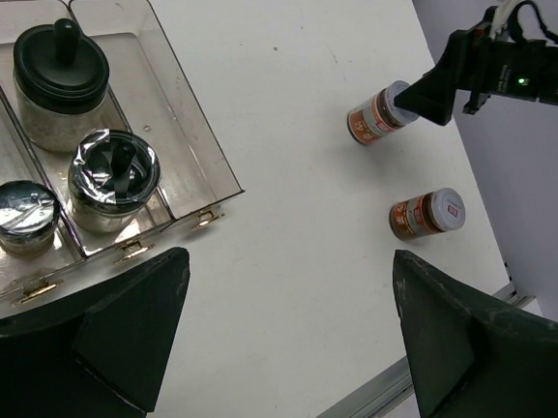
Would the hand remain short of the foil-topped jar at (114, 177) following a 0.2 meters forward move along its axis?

no

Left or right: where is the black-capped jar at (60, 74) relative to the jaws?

Left, as far as I can tell.

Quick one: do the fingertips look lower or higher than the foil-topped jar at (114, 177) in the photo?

In the photo, the fingertips appear lower than the foil-topped jar at (114, 177).

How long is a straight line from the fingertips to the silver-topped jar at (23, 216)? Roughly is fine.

Estimated at 21 centimeters.

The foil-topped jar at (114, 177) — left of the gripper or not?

yes

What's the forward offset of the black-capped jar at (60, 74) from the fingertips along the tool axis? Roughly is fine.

It's 17 centimeters.

